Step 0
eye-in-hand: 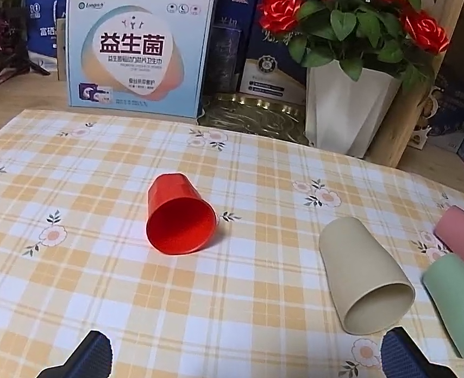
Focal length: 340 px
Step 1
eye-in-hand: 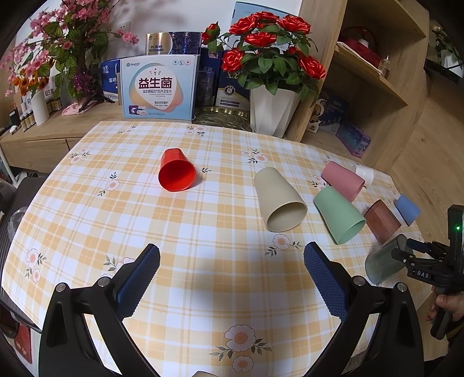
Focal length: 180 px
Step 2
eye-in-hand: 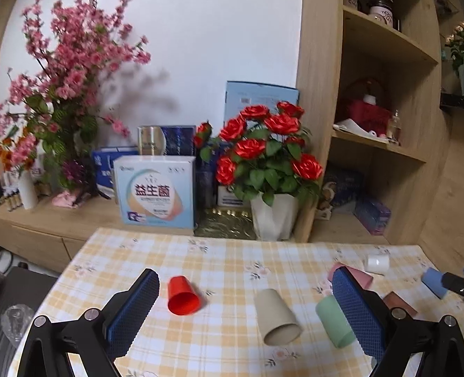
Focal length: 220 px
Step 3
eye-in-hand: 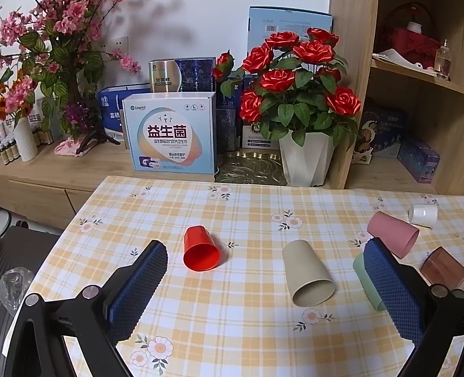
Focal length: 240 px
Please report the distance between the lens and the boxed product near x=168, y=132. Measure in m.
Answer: 0.677 meters
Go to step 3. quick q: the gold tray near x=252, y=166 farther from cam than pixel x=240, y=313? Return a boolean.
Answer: true
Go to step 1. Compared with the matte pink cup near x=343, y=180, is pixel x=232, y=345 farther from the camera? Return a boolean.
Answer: false
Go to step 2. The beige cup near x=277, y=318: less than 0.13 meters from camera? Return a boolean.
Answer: false
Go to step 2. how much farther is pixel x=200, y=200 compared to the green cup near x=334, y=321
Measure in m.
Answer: 0.531 meters
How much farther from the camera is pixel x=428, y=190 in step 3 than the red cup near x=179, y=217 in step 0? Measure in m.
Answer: 0.297 meters
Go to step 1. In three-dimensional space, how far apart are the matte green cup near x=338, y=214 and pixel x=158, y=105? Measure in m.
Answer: 0.617 meters
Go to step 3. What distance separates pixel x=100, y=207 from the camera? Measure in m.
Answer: 0.566 meters
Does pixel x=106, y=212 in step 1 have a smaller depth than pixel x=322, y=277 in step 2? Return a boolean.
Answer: true
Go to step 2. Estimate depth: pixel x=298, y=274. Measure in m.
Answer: 0.504 meters
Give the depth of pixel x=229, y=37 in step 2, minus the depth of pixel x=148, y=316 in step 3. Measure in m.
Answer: 0.392 meters
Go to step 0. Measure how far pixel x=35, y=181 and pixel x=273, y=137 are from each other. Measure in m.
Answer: 0.415 meters
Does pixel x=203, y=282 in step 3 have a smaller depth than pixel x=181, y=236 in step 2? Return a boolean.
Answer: true
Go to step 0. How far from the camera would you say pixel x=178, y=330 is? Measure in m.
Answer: 0.255 meters
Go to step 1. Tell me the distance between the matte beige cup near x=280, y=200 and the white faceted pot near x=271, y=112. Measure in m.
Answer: 0.350 meters
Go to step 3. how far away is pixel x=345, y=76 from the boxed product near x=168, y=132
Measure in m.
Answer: 0.512 meters
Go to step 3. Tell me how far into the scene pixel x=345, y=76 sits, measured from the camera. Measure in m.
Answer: 0.536 meters
